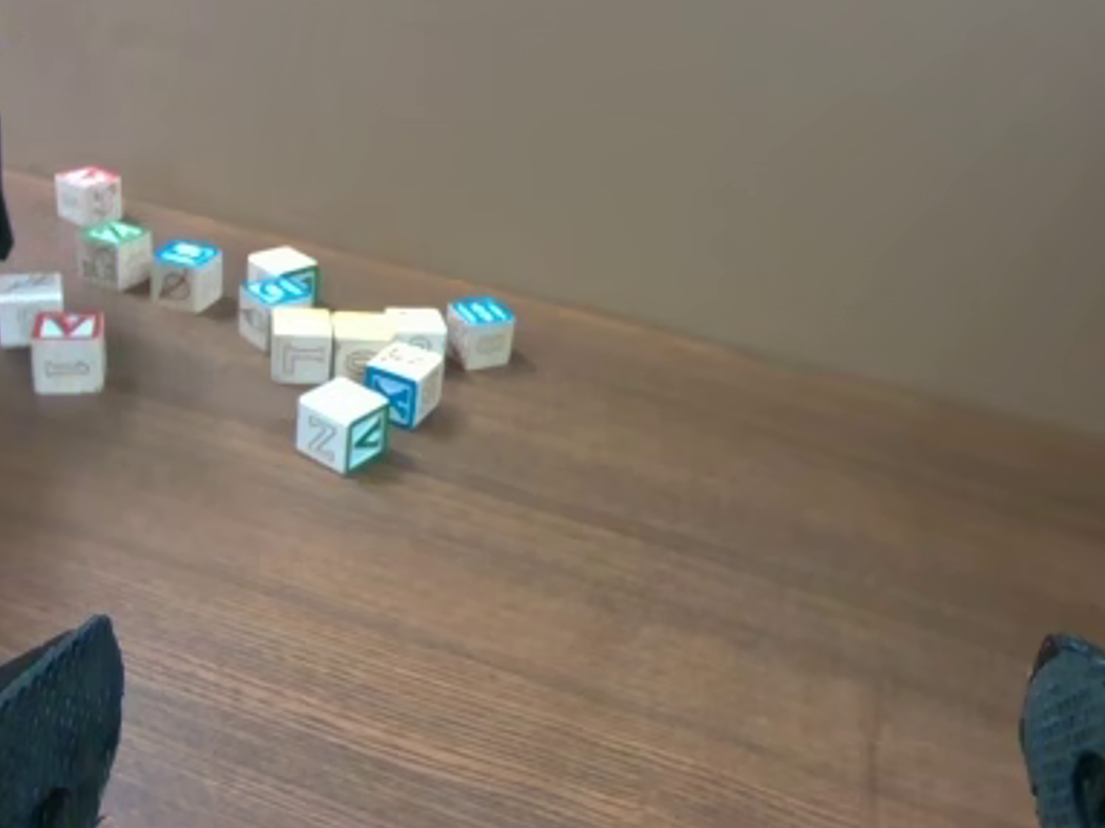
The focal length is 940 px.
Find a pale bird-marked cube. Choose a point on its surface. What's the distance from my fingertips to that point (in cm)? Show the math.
Where the fingertips would meet: pixel (572, 678), depth ≈ 9.5 cm
Pale bird-marked cube: pixel (341, 422), depth ≈ 42.0 cm
Ahead = object depth - fingertip depth = 42.0 - 9.5 = 32.5 cm
Right of the fingertips ≈ -10.4 cm
Down from the fingertips ≈ 0.5 cm
Distance = sqrt(ahead^2 + right^2 + down^2) = sqrt(32.5^2 + (-10.4)^2 + 0.5^2) = 34.1 cm
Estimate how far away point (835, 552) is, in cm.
44.5
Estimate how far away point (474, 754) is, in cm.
30.8
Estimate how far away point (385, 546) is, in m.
0.392
